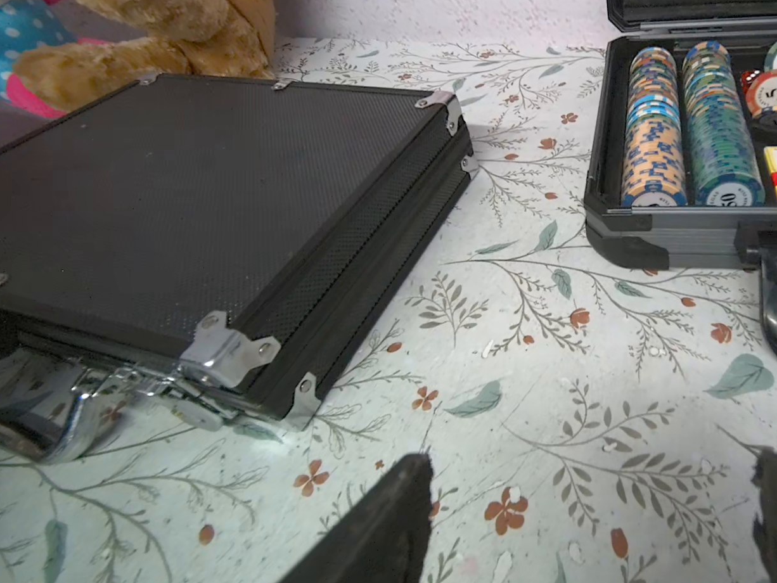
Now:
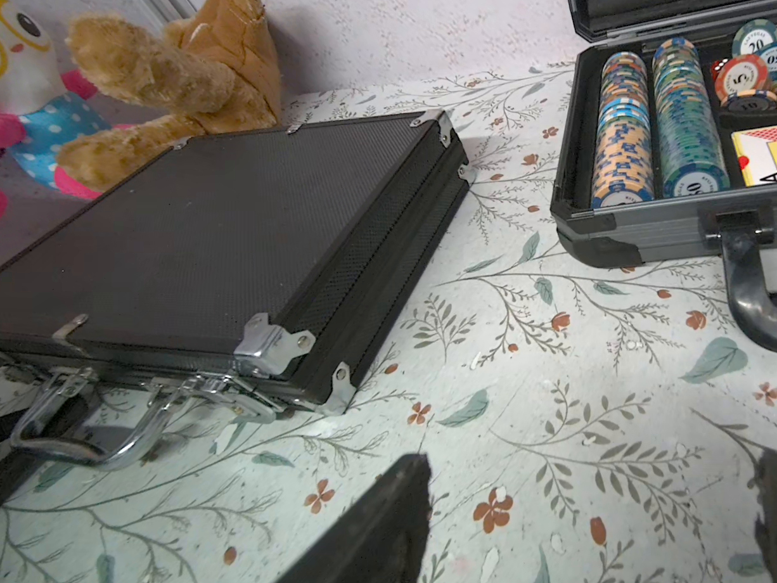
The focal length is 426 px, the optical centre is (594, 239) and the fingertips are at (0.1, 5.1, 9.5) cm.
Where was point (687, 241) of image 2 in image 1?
[720, 252]
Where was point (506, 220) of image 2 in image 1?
[521, 204]
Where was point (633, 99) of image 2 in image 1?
[667, 98]
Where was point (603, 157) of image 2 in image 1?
[637, 154]
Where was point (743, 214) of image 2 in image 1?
out of view
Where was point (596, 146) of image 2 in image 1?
[627, 141]
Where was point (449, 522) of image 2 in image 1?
[458, 519]
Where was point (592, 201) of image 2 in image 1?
[624, 198]
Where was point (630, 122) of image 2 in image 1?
[664, 121]
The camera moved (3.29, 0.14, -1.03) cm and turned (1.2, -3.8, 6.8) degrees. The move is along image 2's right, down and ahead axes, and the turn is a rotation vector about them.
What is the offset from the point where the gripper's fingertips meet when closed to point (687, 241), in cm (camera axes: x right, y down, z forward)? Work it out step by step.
Match in image 1: (720, 252)
Lens distortion: small
Corrected for the turn = (720, 252) rotated by (-1.2, 3.8, -6.8) degrees = (753, 244)
Shift in x = 753 - 687 = 66 px
Pixels from centre = 753 - 594 = 159 px
Depth = (focal length · move right - pixels from centre · move ahead) / shift = (426 · 3.29 - 159 · (-1.03)) / 66 = (1401.54 - (-163.77)) / 66 = 1565.31 / 66 = 23.7 cm
Right of the camera = (x - centre x) · depth / focal length = (687 - 594) · 23.7 / 426 = 5.2 cm
Down from the camera = (y - centre y) · depth / focal length = (241 - 239) · 23.7 / 426 = 0.1 cm
Offset = (right, down, depth) - fingertips = (5.2, 0.1, 23.7) - (0.1, 5.1, 9.5) = (5.1, -5.0, 14.2) cm
Would the fingertips close on that exact spot? no
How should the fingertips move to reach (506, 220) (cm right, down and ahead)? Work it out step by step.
Match in image 1: (521, 204)
Lens distortion: small
Corrected for the turn = (521, 204) rotated by (-1.2, 3.8, -6.8) degrees = (547, 220)
Shift in x = 547 - 506 = 41 px
Pixels from centre = 547 - 594 = -47 px
Depth = (focal length · move right - pixels from centre · move ahead) / shift = (426 · 3.29 - (-47) · (-1.03)) / 41 = (1401.54 - 48.41) / 41 = 1353.13 / 41 = 33.0 cm
Right of the camera ≈ -6.8 cm
Down from the camera ≈ -1.3 cm
Offset = (right, down, depth) - fingertips = (-6.8, -1.3, 33.0) - (0.1, 5.1, 9.5) = (-6.9, -6.4, 23.5) cm
Would the fingertips close on that exact spot? no
